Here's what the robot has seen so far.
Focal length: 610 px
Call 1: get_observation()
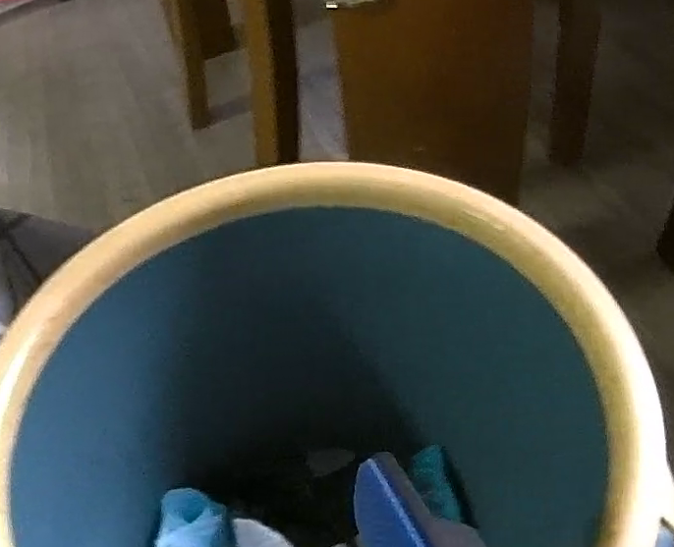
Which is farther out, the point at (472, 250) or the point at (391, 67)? The point at (391, 67) is farther.
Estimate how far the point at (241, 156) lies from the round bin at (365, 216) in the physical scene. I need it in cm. Around 50.4 cm.
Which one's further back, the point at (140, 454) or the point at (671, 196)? That would be the point at (671, 196).
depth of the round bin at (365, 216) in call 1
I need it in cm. 28.4 cm, roughly.
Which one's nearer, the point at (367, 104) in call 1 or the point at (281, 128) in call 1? The point at (367, 104) in call 1, I think.
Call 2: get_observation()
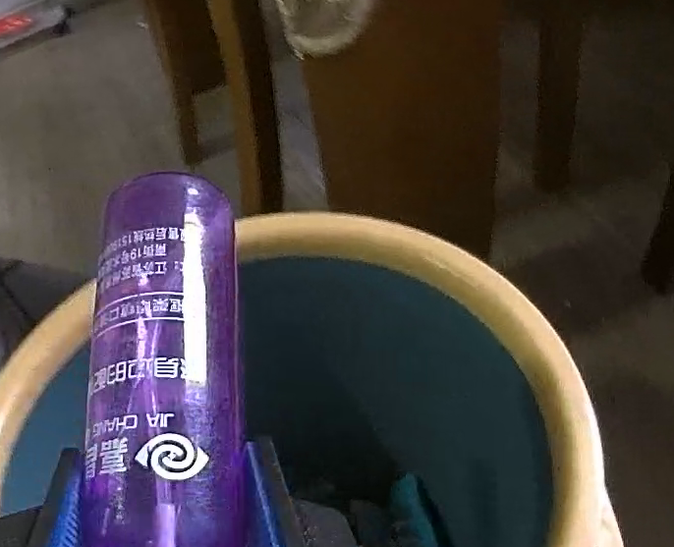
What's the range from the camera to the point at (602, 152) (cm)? Looks like 76.1 cm.
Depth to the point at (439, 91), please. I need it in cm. It's 33.5 cm away.
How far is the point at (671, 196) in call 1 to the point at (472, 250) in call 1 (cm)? Approximately 53.3 cm.
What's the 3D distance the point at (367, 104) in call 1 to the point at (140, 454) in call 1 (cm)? They're about 25.2 cm apart.
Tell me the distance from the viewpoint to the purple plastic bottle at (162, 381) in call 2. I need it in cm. Approximately 10.4 cm.
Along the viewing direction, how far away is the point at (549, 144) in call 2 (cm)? The point at (549, 144) in call 2 sits about 67.8 cm away.
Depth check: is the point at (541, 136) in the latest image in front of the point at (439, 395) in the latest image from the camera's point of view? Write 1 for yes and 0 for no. 0
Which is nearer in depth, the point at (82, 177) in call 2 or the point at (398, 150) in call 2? The nearer one is the point at (398, 150) in call 2.
